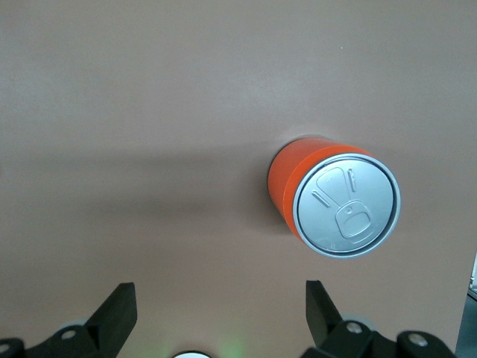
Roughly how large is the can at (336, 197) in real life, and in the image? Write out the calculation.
Real size ~ 24.3 cm
Edges: (280, 151), (385, 238)
Size in pixels = sqrt((385 - 280)**2 + (238 - 151)**2) = 136 px
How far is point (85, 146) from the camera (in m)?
0.59
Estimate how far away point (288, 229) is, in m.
0.65
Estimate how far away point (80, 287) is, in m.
0.66
